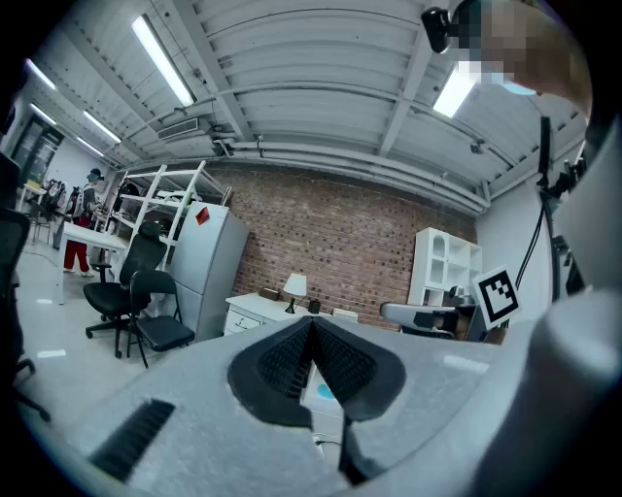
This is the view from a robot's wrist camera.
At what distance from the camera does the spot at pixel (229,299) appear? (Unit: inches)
44.6 in
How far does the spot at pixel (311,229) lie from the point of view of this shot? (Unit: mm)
1785 mm
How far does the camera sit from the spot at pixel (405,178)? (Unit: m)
1.549 m
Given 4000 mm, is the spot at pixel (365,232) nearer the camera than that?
Yes
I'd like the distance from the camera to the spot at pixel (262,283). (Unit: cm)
169.7 cm
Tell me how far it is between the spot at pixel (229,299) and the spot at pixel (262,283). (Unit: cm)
57.7 cm
